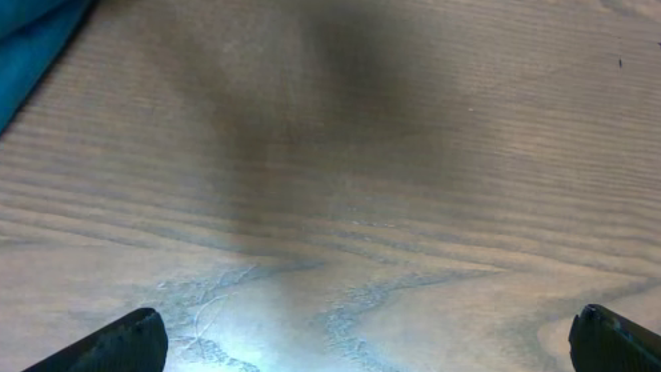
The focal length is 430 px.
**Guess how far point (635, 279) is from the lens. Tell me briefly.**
Looking through the camera, point (635, 279) is about 257 mm away.

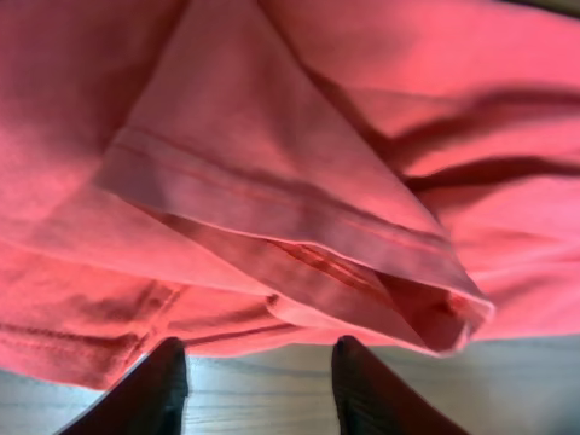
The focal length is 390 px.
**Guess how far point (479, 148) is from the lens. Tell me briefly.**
Looking through the camera, point (479, 148) is about 181 mm away.

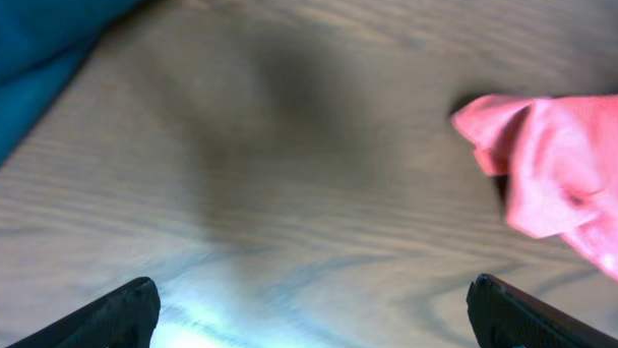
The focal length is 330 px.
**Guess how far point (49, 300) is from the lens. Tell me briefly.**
Looking through the camera, point (49, 300) is about 213 mm away.

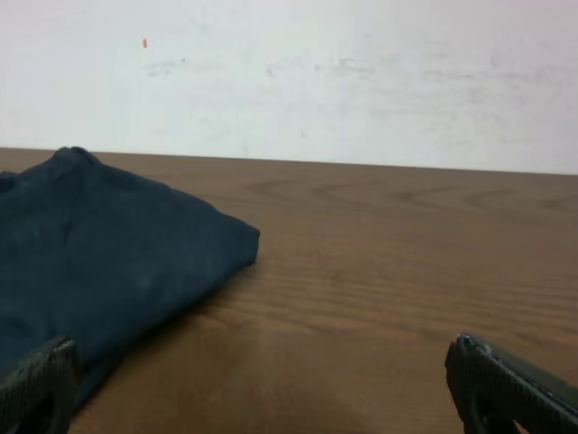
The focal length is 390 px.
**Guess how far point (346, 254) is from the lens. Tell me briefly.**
Looking through the camera, point (346, 254) is about 413 mm away.

